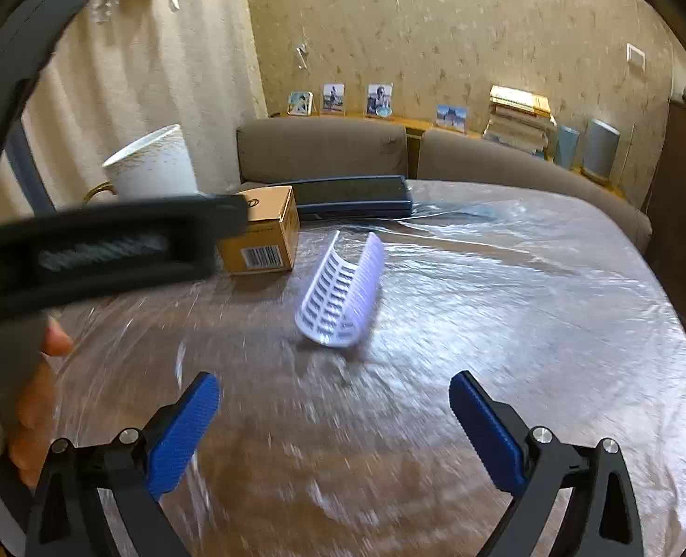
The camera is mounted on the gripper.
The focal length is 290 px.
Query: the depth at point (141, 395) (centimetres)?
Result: about 14.9 cm
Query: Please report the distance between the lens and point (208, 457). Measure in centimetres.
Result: about 12.3 cm
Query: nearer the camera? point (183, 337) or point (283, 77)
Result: point (183, 337)
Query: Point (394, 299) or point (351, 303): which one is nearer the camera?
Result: point (351, 303)
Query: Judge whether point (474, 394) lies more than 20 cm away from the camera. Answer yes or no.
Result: no
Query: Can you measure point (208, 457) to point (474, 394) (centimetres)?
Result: about 13.8 cm
